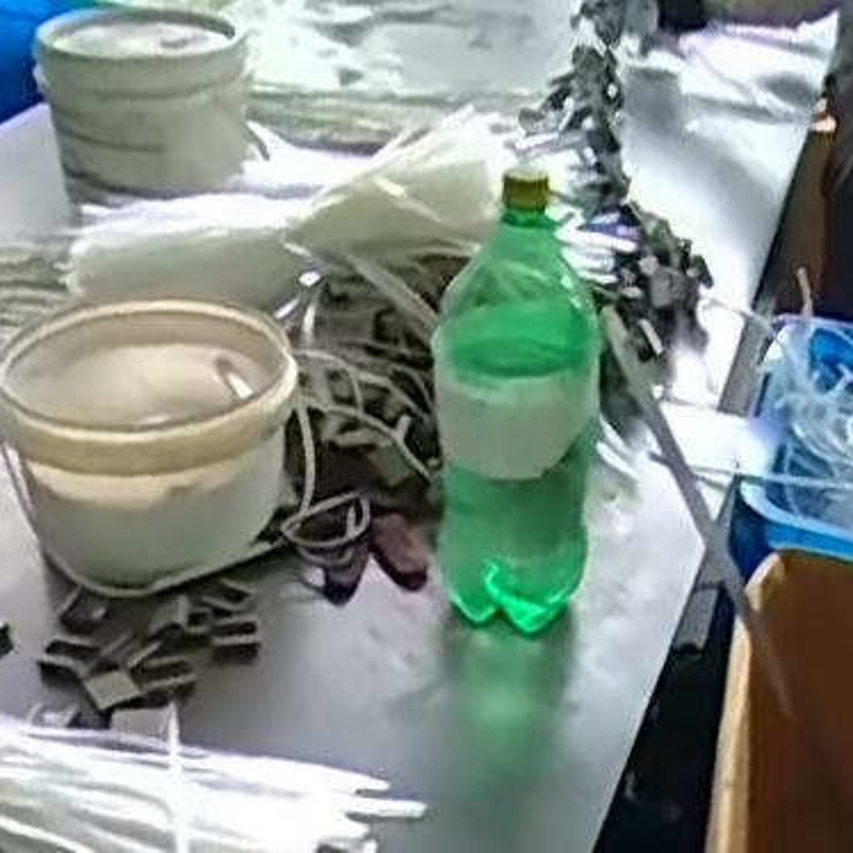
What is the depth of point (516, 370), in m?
0.960
